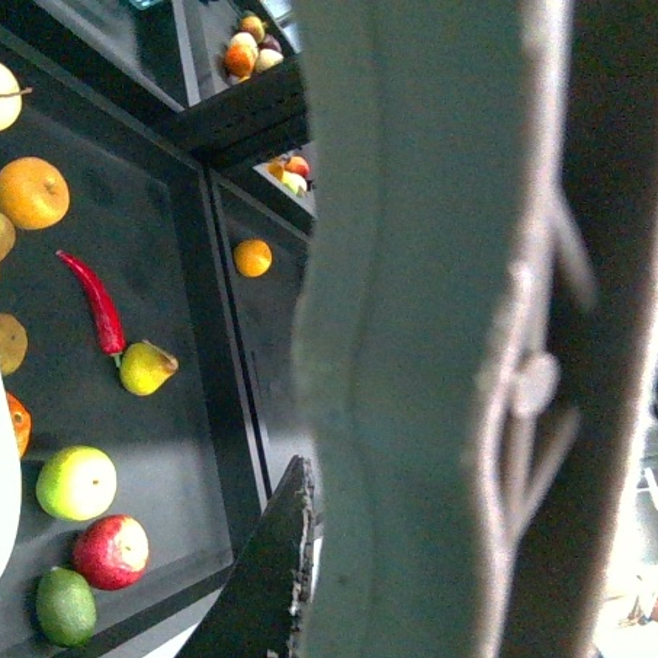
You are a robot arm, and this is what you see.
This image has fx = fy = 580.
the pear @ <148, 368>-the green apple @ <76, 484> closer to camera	green apple
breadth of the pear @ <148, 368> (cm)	7.2
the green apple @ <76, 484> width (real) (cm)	8.1
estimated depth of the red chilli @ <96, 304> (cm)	75.5
